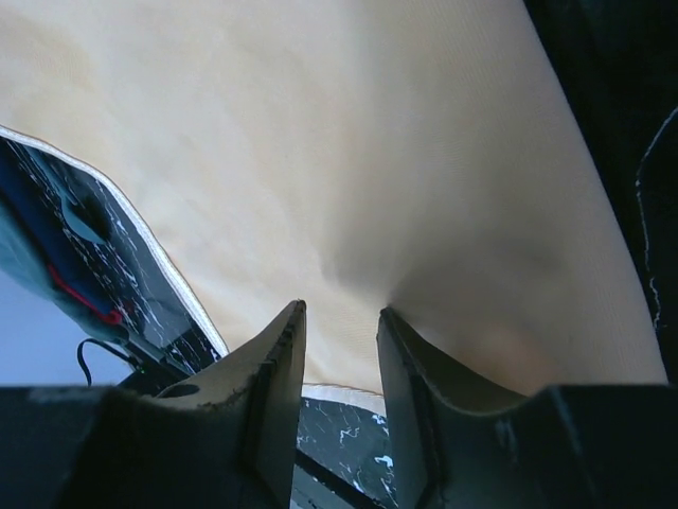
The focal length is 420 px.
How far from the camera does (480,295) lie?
115mm

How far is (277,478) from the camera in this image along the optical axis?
0.094 m

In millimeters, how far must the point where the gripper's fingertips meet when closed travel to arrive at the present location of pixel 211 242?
91

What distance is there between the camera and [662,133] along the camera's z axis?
7.0cm

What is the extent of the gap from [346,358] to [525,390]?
8.1 cm

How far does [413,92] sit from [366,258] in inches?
2.32

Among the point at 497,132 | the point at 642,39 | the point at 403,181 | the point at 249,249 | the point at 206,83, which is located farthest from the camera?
the point at 249,249

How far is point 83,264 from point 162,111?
1.296 ft

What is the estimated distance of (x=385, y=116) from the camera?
101 mm

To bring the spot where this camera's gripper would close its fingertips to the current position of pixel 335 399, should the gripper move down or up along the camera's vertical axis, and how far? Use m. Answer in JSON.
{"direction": "down", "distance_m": 0.054}

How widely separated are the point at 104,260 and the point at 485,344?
1.324 feet

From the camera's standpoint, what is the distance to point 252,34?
0.374ft

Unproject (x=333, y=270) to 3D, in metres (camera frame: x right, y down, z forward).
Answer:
(-0.004, 0.004, 0.153)

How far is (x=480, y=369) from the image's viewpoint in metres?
0.132

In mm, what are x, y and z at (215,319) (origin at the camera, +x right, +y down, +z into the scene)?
(-83, 39, 268)

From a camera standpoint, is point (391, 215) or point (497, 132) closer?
point (497, 132)

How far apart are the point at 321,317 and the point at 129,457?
14.1cm

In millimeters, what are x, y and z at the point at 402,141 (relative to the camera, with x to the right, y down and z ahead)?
(15, -29, 103)

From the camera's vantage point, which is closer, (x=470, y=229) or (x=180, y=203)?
(x=470, y=229)

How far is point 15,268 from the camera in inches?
20.95

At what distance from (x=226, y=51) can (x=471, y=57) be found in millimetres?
79

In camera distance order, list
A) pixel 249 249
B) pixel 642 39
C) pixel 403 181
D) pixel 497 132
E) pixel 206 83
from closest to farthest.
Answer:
pixel 642 39 → pixel 497 132 → pixel 403 181 → pixel 206 83 → pixel 249 249

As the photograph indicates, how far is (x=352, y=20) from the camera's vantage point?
9.2 centimetres

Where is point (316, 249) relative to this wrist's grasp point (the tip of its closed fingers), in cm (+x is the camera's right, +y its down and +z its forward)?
(-0.8, -2.3, 0.4)

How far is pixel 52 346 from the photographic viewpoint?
2.422 ft

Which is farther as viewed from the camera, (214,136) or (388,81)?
(214,136)

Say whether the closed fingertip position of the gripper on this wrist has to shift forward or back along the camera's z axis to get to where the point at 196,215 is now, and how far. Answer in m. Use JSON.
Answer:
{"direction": "forward", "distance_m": 0.052}
